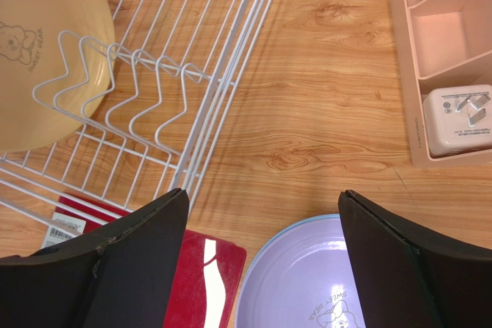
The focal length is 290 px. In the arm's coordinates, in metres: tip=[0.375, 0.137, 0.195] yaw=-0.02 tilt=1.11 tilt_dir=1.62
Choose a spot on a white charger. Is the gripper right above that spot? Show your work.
White charger: pixel (463, 113)
Where the gripper would land: (285, 215)
Offset right in the image ≈ 0.162 m
Offset up in the image ≈ 0.083 m
Image right, in the arm's axes = (cos(yaw), sin(yaw)) = (cos(-0.02), sin(-0.02)) = (1.000, -0.020)
Image up, in the arm's axes = (-sin(yaw), cos(yaw)) = (0.020, 1.000)
Move = offset right × image right + offset up × image up = 0.162 × (1.000, -0.020) + 0.083 × (0.020, 1.000) = (0.164, 0.080) m
New position = tip + move = (0.375, 0.137) + (0.164, 0.080) = (0.539, 0.217) m
Distance to move = √(0.164² + 0.080²) = 0.182 m
Lined up (within 0.02 m)? 0.182 ≥ 0.02, so no
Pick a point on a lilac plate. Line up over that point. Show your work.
Lilac plate: pixel (299, 292)
Where the gripper would land: (285, 215)
Offset right in the image ≈ 0.014 m
Offset up in the image ≈ -0.077 m
Image right, in the arm's axes = (cos(yaw), sin(yaw)) = (cos(-0.02), sin(-0.02)) = (1.000, -0.020)
Image up, in the arm's axes = (-sin(yaw), cos(yaw)) = (0.020, 1.000)
Move = offset right × image right + offset up × image up = 0.014 × (1.000, -0.020) + (-0.077) × (0.020, 1.000) = (0.012, -0.077) m
New position = tip + move = (0.375, 0.137) + (0.012, -0.077) = (0.387, 0.060) m
Distance to move = √(0.012² + (-0.077)²) = 0.078 m
Lined up before the move (within 0.02 m)? 0.078 ≥ 0.02, so no
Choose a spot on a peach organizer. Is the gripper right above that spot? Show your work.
Peach organizer: pixel (461, 47)
Where the gripper would land: (285, 215)
Offset right in the image ≈ 0.188 m
Offset up in the image ≈ 0.169 m
Image right, in the arm's axes = (cos(yaw), sin(yaw)) = (cos(-0.02), sin(-0.02)) = (1.000, -0.020)
Image up, in the arm's axes = (-sin(yaw), cos(yaw)) = (0.020, 1.000)
Move = offset right × image right + offset up × image up = 0.188 × (1.000, -0.020) + 0.169 × (0.020, 1.000) = (0.191, 0.165) m
New position = tip + move = (0.375, 0.137) + (0.191, 0.165) = (0.566, 0.302) m
Distance to move = √(0.191² + 0.165²) = 0.252 m
Lined up (within 0.02 m)? 0.252 ≥ 0.02, so no
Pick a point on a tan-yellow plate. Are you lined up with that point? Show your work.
Tan-yellow plate: pixel (20, 26)
Where the gripper would land: (285, 215)
Offset right in the image ≈ -0.239 m
Offset up in the image ≈ 0.171 m
Image right, in the arm's axes = (cos(yaw), sin(yaw)) = (cos(-0.02), sin(-0.02)) = (1.000, -0.020)
Image up, in the arm's axes = (-sin(yaw), cos(yaw)) = (0.020, 1.000)
Move = offset right × image right + offset up × image up = -0.239 × (1.000, -0.020) + 0.171 × (0.020, 1.000) = (-0.236, 0.176) m
New position = tip + move = (0.375, 0.137) + (-0.236, 0.176) = (0.139, 0.313) m
Distance to move = √((-0.236)² + 0.176²) = 0.294 m
Lined up (within 0.02 m)? 0.294 ≥ 0.02, so no
